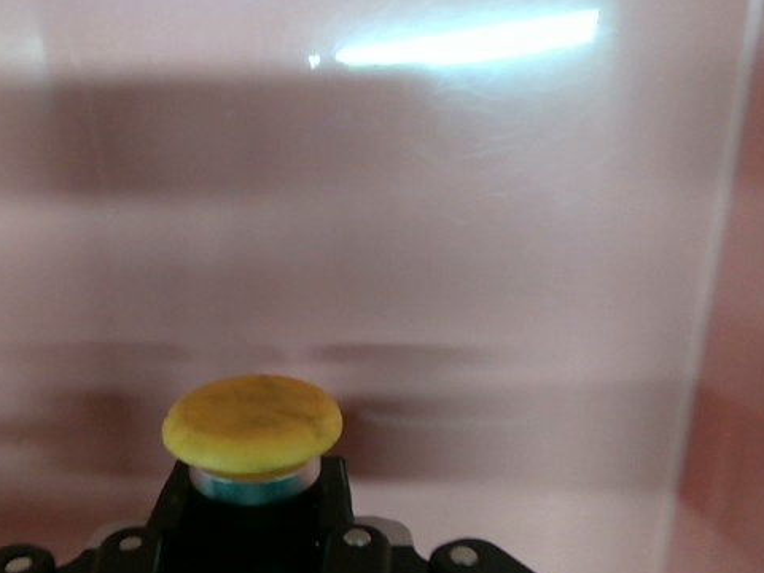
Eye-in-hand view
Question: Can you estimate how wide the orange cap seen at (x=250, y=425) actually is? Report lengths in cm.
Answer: 3.9 centimetres

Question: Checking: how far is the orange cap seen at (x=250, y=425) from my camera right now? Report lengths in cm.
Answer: 12.9 centimetres

